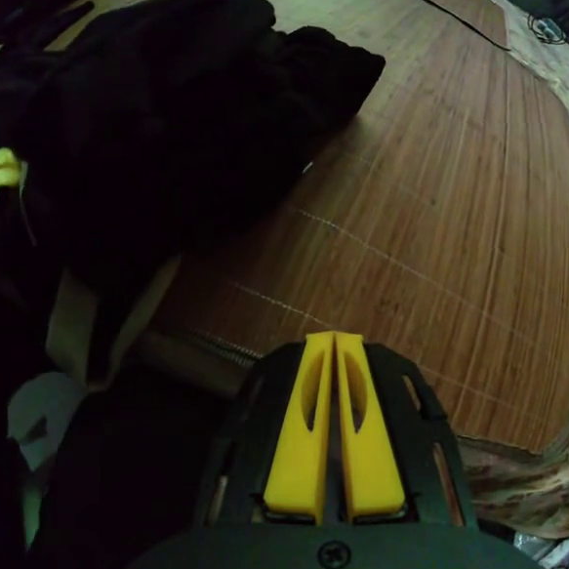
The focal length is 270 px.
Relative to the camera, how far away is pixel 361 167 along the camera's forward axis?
22.8 centimetres

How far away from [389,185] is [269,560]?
254mm

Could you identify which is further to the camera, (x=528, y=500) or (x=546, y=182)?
(x=546, y=182)

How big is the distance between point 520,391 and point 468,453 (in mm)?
83

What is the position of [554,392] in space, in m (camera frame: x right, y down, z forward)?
(0.292, 0.101, 0.183)

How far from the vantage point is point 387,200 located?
0.724 ft

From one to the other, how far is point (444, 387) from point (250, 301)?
164mm

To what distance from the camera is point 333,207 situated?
8.43 inches

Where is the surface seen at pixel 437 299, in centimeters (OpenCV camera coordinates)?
(12.3, 0.7, 20.0)

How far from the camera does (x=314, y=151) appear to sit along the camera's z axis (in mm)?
228

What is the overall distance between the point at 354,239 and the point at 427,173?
114mm

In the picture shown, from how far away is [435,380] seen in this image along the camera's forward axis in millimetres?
181

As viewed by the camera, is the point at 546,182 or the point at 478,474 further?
the point at 546,182

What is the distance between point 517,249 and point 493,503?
0.314m

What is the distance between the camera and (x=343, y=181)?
0.222m

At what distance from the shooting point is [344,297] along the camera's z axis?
0.638 ft

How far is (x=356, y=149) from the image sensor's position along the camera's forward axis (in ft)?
0.764

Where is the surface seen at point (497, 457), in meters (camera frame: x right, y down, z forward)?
(0.202, 0.158, 0.171)

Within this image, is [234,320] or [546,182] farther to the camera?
[546,182]

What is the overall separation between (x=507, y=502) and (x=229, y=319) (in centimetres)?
38.5

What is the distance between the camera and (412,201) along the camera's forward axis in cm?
22.3
